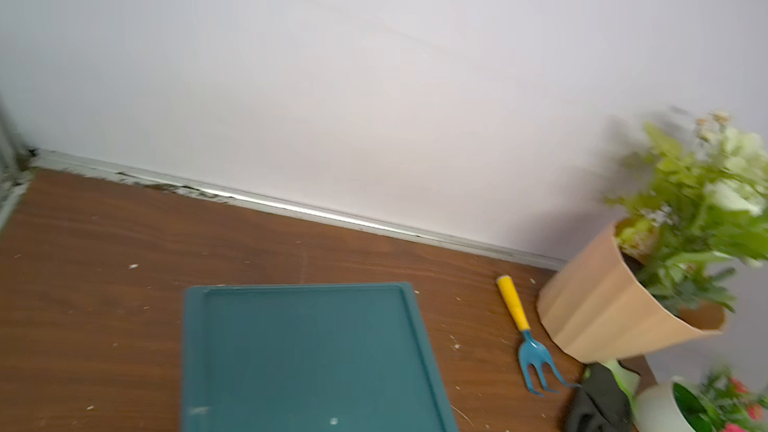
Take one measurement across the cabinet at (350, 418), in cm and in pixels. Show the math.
Actual size ≈ 18.6 cm
Endpoints: (180, 418), (454, 418)
Size in pixels = 454 − 180 = 274 px
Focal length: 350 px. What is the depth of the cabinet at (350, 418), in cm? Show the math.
Depth = focal length × actual size ÷ size in pixels = 350 × 18.6 ÷ 274 = 23.8 cm
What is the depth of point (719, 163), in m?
0.424
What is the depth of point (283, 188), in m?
0.595
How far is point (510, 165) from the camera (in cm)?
55.4
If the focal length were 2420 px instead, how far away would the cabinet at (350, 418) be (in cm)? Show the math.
Depth = focal length × actual size ÷ size in pixels = 2420 × 18.6 ÷ 274 = 164.3 cm
